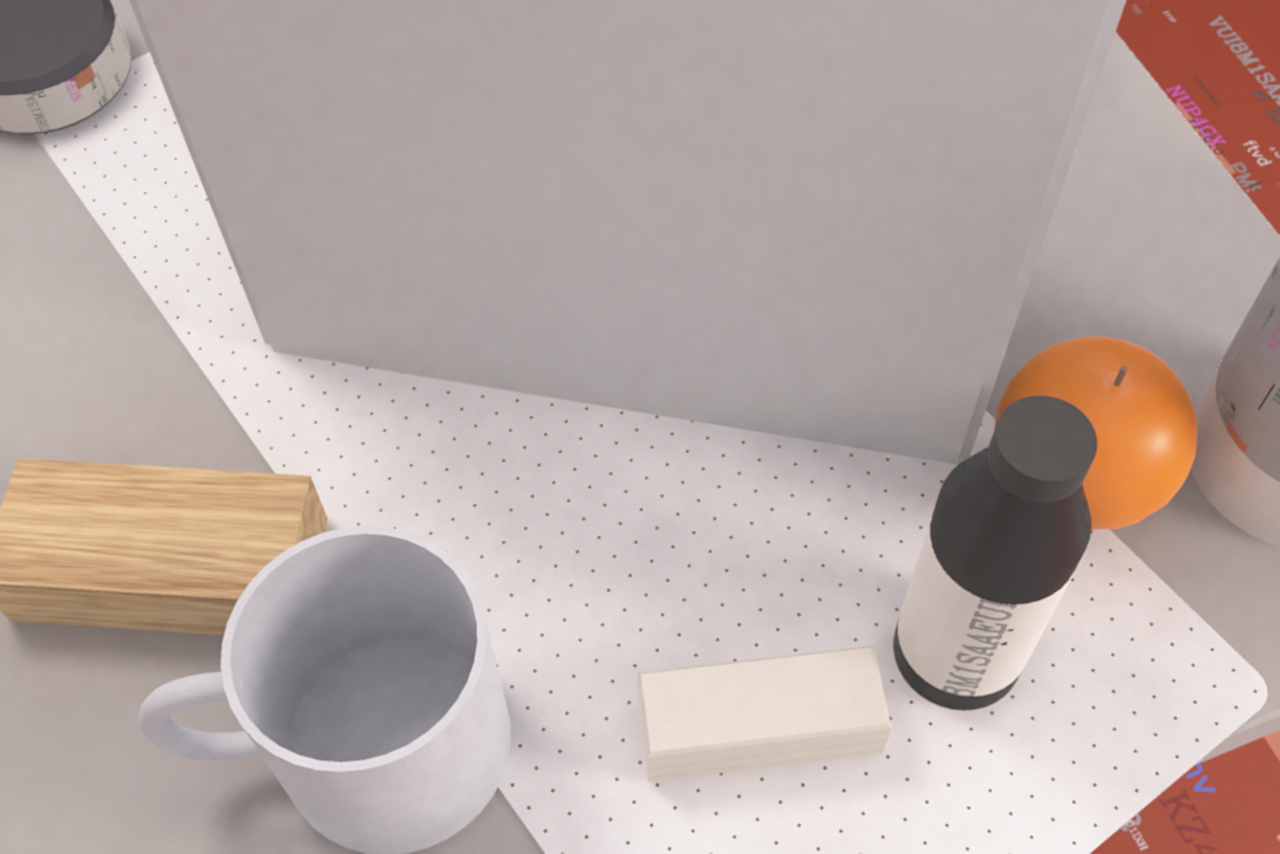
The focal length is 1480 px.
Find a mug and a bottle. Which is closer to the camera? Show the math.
Mug: pixel (357, 690), depth: about 56.5 cm
Bottle: pixel (997, 556), depth: about 46.5 cm
Depths: 46.5 < 56.5
Closer: bottle
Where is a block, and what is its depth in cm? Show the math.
Pixel: (143, 542)
Edge pixels: (157, 630), (166, 467)
Size in the image = sqrt((166 - 157)^2 + (630 - 467)^2) = 163 px
Actual size: about 6.3 cm
Depth = focal length * actual size / size in the image = 1480 * 6.3 / 163 = 57.2 cm
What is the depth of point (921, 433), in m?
0.605
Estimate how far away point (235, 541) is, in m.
0.565
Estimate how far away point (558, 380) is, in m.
0.626
